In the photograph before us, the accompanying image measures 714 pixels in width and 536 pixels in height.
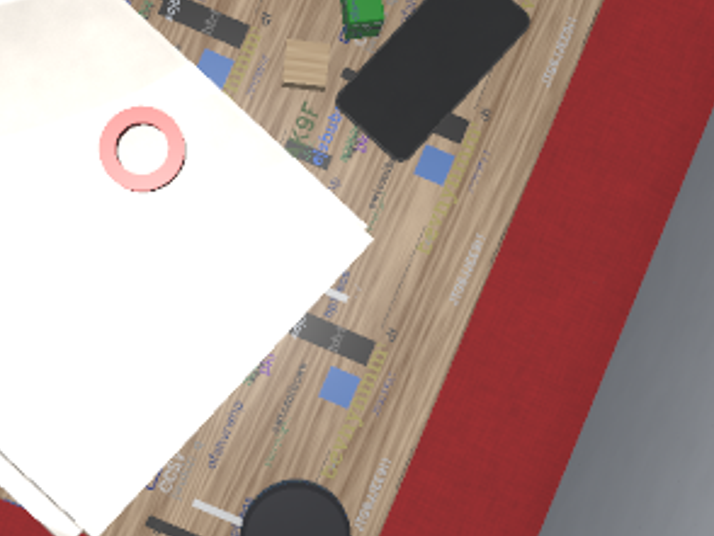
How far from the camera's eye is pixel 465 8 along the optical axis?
136.7cm

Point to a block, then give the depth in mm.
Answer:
[307,64], 1334 mm

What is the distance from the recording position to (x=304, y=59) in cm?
133.4

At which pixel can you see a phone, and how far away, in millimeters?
[433,61], 1365 millimeters

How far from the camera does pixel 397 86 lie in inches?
53.66

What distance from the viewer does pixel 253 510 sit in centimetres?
132.4

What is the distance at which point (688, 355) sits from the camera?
1.69 meters

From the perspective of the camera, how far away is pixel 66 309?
106.2 centimetres
